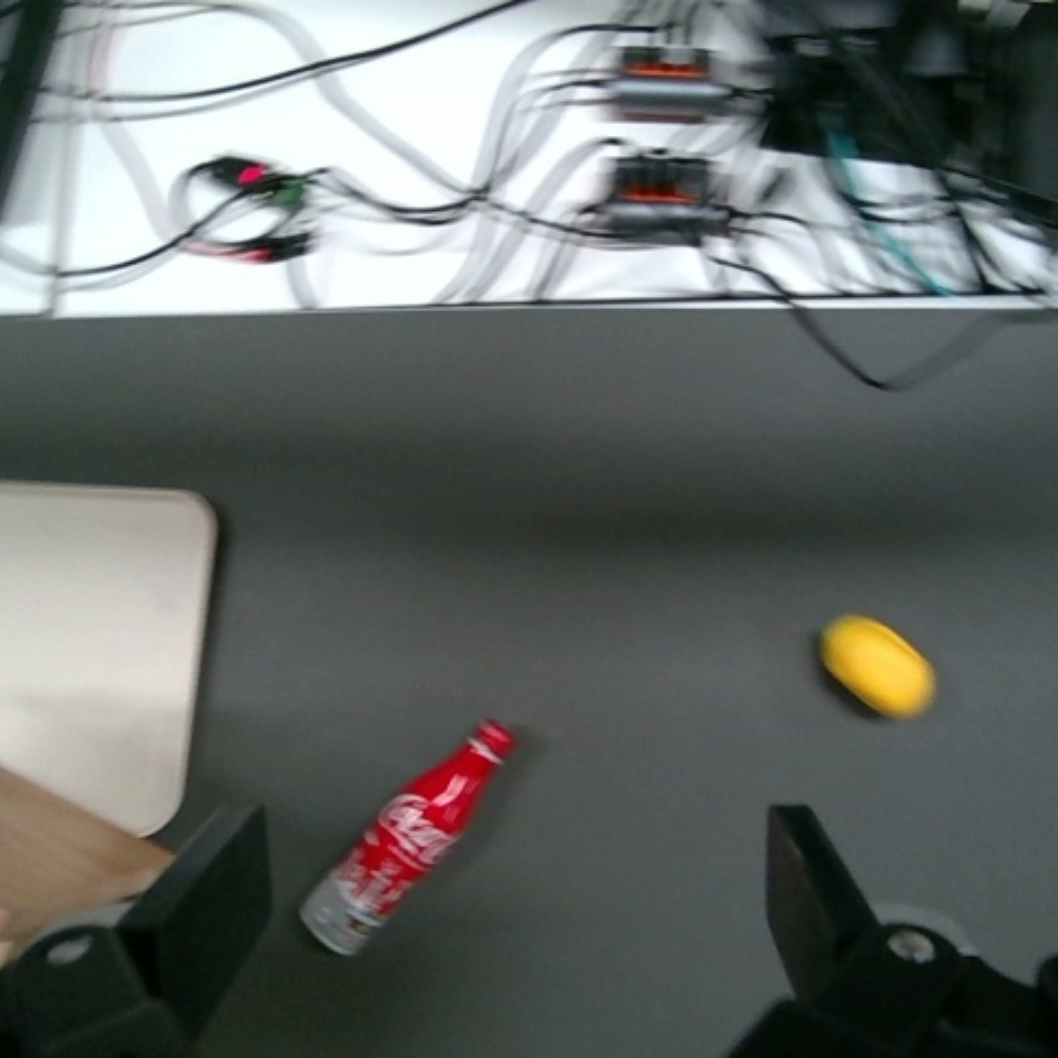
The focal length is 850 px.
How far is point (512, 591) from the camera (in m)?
0.669
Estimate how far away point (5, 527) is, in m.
0.688
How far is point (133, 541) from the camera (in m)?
0.684
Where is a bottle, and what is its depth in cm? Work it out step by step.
Pixel: (415, 827)
Opposite edges: (320, 940), (504, 726)
Apparent size = √((504 - 320)² + (940 - 726)²) = 282 px
Actual size ≈ 19.8 cm
Distance from the camera = focal length × actual size / apparent size = 850 × 19.8 / 282 = 59.7 cm
